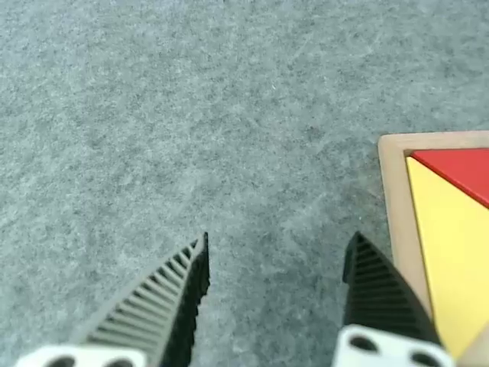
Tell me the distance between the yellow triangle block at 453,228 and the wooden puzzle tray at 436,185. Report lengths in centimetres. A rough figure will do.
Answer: about 2cm
